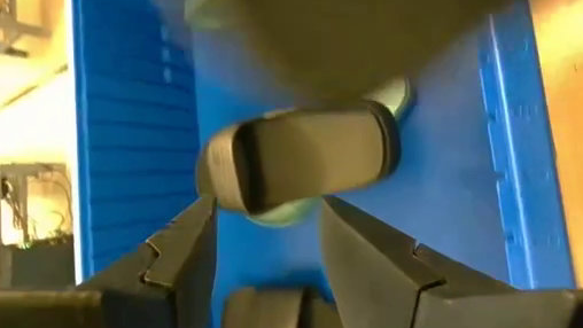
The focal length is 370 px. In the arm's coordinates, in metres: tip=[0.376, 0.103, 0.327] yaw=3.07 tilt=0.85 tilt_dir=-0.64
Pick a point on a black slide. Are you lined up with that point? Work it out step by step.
Black slide: pixel (303, 153)
Going straight down, the gripper lands at: (494, 187)
Gap right in the picture ≈ -0.158 m
Gap up in the picture ≈ 0.036 m
Picture right, in the arm's axes = (cos(yaw), sin(yaw)) = (cos(3.07), sin(3.07)) = (-0.997, 0.072)
Picture up, in the arm's axes = (-sin(yaw), cos(yaw)) = (-0.072, -0.997)
Move = gap right × picture right + gap up × picture up = -0.158 × (-0.997, 0.072) + 0.036 × (-0.072, -0.997) = (0.155, -0.047) m
Target = tip + move = (0.376, 0.103) + (0.155, -0.047) = (0.531, 0.056) m
Distance to move = √(0.155² + (-0.047)²) = 0.162 m
Lined up (within 0.02 m)? 0.162 ≥ 0.02, so no
